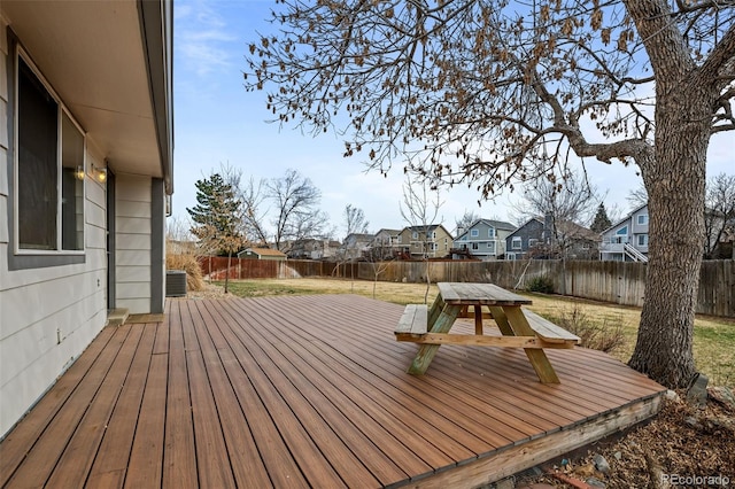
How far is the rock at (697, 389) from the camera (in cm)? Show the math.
Edge pixels: (701, 373), (695, 405)
Actual size ≈ 25.9 cm
Apparent size = √((701 − 695)² + (405 − 373)²) = 33 px
Focal length ≈ 350 px
Depth = focal length × actual size ÷ apparent size = 350 × 25.9 ÷ 33 = 274.7 cm
